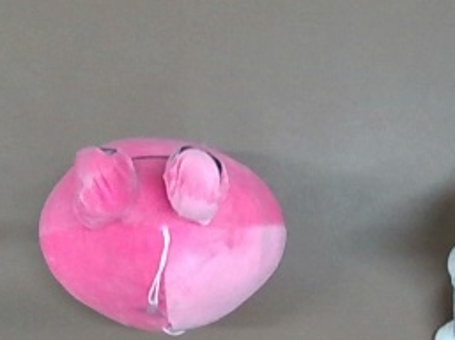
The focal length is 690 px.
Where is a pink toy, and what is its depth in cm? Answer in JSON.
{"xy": [163, 232], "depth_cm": 46.7}
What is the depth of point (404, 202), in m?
0.61
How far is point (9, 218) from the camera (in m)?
0.62
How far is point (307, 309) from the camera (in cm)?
61.6
